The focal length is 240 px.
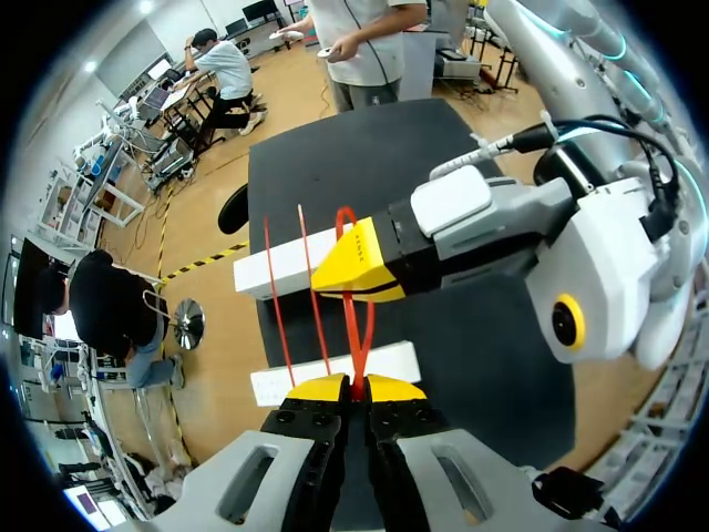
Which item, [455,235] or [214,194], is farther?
[214,194]

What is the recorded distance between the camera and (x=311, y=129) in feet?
2.058

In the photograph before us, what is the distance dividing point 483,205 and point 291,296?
1.530 feet

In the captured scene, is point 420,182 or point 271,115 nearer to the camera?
point 420,182

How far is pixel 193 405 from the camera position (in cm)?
120.7

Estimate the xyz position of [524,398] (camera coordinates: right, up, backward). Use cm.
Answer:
(36.5, -27.6, -37.1)

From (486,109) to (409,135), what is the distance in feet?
6.139

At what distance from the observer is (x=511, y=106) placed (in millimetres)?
1566

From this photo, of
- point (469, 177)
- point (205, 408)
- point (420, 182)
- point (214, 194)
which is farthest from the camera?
point (214, 194)

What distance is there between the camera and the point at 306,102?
177.1 cm

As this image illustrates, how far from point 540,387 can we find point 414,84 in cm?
183.0

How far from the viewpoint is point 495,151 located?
125 millimetres

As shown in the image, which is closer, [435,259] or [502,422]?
[435,259]

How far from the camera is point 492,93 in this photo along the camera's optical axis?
1.637 metres

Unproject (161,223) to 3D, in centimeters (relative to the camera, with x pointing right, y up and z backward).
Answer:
(-198.0, 50.4, -167.7)

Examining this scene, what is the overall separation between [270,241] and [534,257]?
53.8cm

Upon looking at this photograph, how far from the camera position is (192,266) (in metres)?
1.476

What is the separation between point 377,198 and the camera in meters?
0.532

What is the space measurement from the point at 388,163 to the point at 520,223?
0.546 metres

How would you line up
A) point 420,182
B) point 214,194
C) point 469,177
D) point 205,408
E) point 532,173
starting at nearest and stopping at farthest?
point 469,177
point 420,182
point 205,408
point 532,173
point 214,194

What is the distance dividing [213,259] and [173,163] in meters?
1.353

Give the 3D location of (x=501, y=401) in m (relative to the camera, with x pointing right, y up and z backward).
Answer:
(0.302, -0.273, -0.380)

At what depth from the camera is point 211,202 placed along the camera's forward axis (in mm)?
1608
